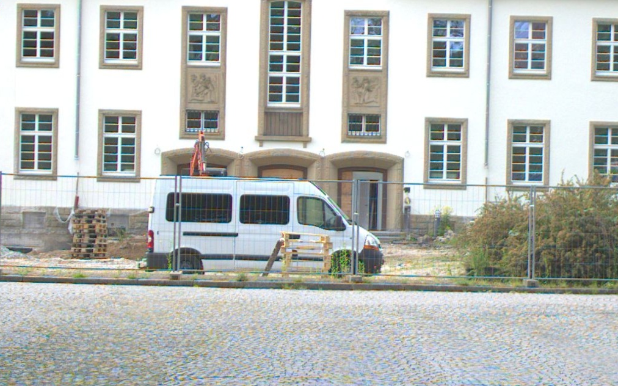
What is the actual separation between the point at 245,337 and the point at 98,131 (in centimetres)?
5210

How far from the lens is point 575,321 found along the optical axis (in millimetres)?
28426

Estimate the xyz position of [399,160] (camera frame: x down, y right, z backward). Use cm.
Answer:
(-115, 329, -7579)

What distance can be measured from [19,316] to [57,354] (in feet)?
19.7

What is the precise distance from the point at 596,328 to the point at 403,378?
8902 mm

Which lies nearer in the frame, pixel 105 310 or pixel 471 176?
pixel 105 310

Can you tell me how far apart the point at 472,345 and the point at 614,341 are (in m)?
2.53

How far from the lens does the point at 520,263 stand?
139 feet

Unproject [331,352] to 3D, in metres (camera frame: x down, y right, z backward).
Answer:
(1.59, 0.23, -20.94)

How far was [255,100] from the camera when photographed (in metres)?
75.2

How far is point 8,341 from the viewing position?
74.1 feet

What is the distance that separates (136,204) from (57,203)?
2.84 m

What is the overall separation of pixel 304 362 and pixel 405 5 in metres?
56.3

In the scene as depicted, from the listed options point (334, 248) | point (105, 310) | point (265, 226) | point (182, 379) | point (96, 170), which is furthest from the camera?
point (96, 170)

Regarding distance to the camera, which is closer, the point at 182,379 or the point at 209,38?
the point at 182,379

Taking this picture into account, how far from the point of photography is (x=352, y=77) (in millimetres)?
75239

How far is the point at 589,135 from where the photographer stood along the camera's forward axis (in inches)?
2964

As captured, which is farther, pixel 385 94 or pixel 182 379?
pixel 385 94

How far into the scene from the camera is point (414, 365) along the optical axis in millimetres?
19670

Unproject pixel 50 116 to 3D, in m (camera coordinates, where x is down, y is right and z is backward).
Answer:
(-2.72, -9.26, -75.31)

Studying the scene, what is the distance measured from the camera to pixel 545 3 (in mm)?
75274

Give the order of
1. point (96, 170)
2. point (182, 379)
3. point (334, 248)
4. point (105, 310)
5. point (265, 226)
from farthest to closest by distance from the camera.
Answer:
1. point (96, 170)
2. point (265, 226)
3. point (334, 248)
4. point (105, 310)
5. point (182, 379)

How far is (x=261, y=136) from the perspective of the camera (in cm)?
7525
